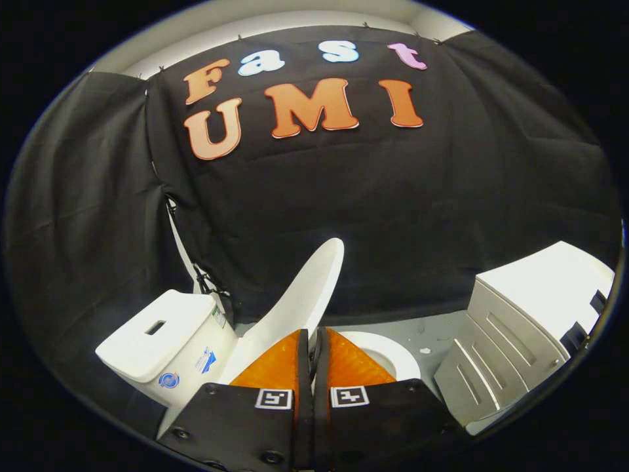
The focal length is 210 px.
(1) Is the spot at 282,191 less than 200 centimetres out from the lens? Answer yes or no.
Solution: Yes.
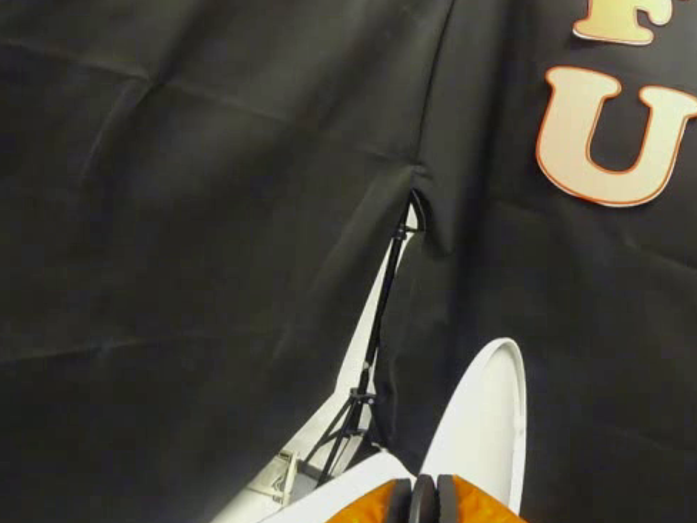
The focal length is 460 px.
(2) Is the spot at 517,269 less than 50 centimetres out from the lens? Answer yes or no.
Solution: No.
